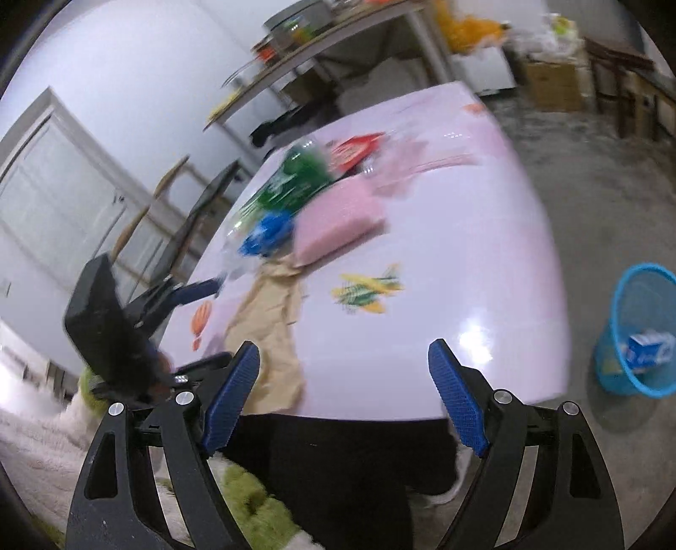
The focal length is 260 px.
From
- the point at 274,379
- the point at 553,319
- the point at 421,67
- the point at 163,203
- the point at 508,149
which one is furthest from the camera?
the point at 163,203

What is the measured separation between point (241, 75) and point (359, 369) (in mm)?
1591

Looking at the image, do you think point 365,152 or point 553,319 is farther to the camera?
point 365,152

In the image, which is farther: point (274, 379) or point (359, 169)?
point (359, 169)

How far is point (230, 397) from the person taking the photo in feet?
0.253

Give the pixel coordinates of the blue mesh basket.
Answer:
(640,327)

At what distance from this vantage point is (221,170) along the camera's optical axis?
5.238ft

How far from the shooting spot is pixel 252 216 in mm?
311

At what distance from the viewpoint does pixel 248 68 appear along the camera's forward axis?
3.367 feet

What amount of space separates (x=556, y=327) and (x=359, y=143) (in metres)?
0.345

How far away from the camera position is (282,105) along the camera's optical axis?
1.483 metres

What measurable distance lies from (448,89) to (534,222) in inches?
13.90

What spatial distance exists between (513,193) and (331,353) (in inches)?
8.74

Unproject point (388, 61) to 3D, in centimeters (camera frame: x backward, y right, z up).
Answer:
(-102.2, 23.5, 116.0)

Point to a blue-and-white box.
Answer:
(649,353)

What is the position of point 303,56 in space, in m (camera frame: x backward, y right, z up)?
(-0.677, -0.150, 0.801)

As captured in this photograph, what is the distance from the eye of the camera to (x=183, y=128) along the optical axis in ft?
4.416

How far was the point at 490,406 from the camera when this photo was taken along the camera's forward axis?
0.066 metres

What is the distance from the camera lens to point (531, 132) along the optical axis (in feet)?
2.606
